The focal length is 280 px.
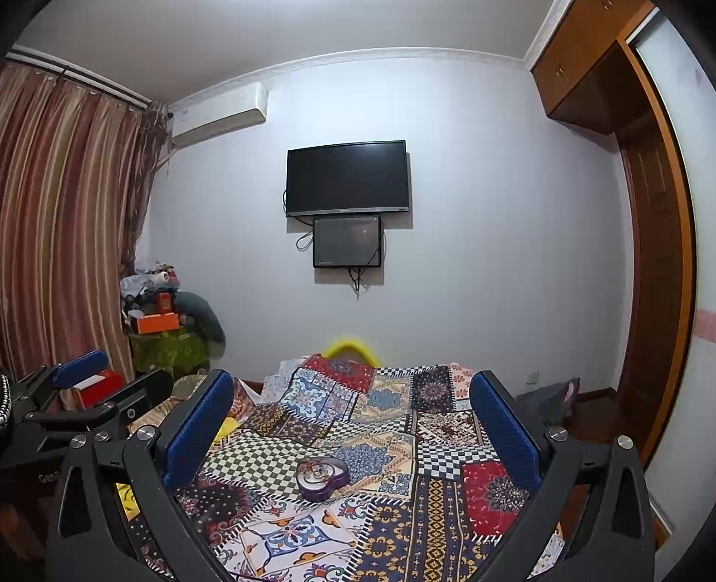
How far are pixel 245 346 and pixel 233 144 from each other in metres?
1.474

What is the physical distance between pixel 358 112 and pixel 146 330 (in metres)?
1.907

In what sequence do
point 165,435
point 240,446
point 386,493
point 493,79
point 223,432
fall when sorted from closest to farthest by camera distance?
point 165,435 → point 386,493 → point 240,446 → point 223,432 → point 493,79

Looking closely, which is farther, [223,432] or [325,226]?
[325,226]

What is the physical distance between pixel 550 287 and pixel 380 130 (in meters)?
1.464

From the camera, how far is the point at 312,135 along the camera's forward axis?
1623 mm

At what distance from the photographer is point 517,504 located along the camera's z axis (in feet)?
0.985

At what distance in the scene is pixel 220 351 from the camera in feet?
6.071

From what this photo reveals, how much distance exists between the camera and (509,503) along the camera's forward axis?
0.308 m

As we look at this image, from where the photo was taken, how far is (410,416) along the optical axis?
696mm

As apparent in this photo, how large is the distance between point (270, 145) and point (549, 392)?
2.412 meters

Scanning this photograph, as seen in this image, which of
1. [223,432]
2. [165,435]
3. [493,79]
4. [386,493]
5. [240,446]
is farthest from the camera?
[493,79]

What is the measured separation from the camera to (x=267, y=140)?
1670mm

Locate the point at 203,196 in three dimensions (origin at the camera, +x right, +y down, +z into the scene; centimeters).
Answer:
(-114.6, -71.0, 177.4)

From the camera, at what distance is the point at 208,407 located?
0.287ft

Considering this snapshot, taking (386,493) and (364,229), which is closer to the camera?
(386,493)

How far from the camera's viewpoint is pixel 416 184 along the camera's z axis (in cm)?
156.6

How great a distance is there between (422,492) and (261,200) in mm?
1794

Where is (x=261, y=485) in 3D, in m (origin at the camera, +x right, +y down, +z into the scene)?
(-0.182, 0.373, 0.419)

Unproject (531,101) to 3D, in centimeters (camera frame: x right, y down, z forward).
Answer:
(125.0, -135.2, 137.1)

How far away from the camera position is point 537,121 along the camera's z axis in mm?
1386

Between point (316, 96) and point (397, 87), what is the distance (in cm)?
56.4

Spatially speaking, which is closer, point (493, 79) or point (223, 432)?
point (223, 432)
